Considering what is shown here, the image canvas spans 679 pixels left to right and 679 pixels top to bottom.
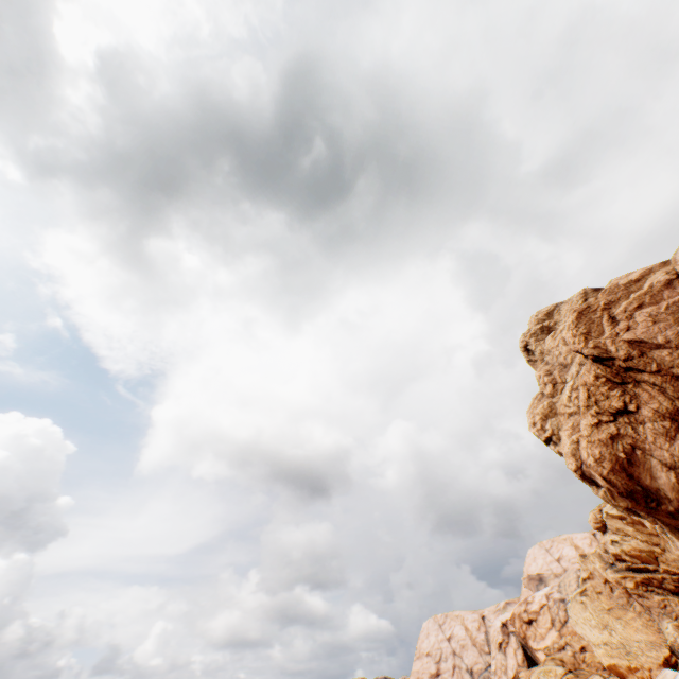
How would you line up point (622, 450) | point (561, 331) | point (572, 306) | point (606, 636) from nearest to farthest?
point (622, 450) < point (561, 331) < point (572, 306) < point (606, 636)

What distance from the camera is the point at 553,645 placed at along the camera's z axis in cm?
6738

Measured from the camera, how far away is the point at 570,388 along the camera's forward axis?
2139 centimetres

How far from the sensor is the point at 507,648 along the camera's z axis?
76000mm

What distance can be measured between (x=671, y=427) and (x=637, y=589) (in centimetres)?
5057

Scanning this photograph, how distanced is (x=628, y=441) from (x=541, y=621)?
8265cm

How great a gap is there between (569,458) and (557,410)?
3648 millimetres

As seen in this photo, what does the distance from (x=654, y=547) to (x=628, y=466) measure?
42.7 metres

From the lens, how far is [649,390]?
53.3 feet

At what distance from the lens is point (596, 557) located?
5462 cm

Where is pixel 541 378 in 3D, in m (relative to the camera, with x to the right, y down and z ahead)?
(14.69, 2.81, 24.67)

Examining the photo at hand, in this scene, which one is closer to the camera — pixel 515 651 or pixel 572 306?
pixel 572 306

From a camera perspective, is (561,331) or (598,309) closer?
(598,309)

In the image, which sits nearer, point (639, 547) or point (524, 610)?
point (639, 547)

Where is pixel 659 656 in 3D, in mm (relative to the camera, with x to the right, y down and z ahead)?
(42369, 41947, 44969)

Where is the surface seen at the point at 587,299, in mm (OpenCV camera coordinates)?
(21788, -3499, 29859)

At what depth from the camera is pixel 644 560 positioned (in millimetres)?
45156

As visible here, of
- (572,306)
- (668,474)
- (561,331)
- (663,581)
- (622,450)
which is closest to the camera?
(668,474)

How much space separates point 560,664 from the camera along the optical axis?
2338 inches

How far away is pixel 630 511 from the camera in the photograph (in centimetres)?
2102

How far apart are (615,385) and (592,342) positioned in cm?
247

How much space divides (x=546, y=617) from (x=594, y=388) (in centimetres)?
8273

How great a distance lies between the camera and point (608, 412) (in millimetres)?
17703
